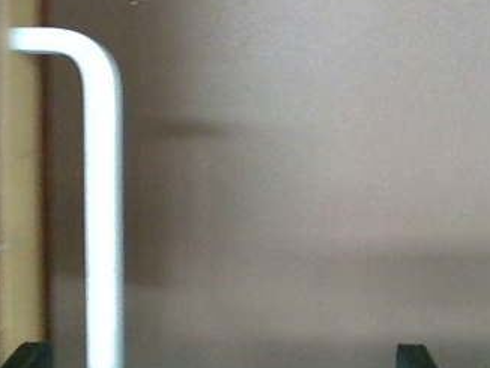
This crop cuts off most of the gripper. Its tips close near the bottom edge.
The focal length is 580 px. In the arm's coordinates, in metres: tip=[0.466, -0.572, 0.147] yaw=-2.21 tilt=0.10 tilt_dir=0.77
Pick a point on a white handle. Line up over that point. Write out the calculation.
White handle: at (36, 41)
Going straight down, the gripper lands at: (272, 229)
Offset right in the image ≈ -0.060 m
Offset up in the image ≈ 0.092 m
Image right, in the arm's axes = (cos(yaw), sin(yaw)) = (cos(-2.21), sin(-2.21)) = (-0.597, -0.803)
Image up, in the arm's axes = (-sin(yaw), cos(yaw)) = (0.803, -0.597)
Move = offset right * image right + offset up * image up = -0.060 * (-0.597, -0.803) + 0.092 * (0.803, -0.597) = (0.110, -0.007) m
Target = tip + move = (0.466, -0.572) + (0.110, -0.007) = (0.576, -0.579) m
Distance to move = sqrt(0.110^2 + (-0.007)^2) = 0.110 m
Lined up before the move (within 0.02 m)? 0.110 >= 0.02, so no
